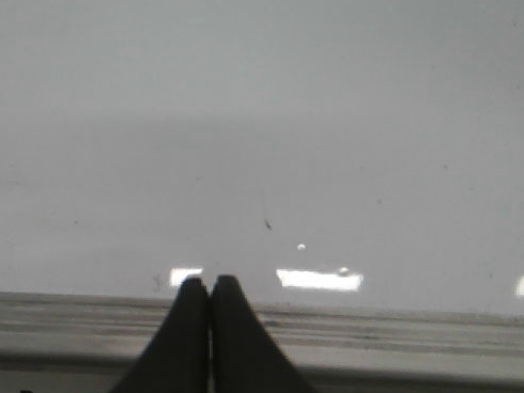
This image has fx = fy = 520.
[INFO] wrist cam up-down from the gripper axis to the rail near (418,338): 3.2 centimetres down
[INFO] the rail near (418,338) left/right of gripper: Right
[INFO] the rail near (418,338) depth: 16.0 centimetres
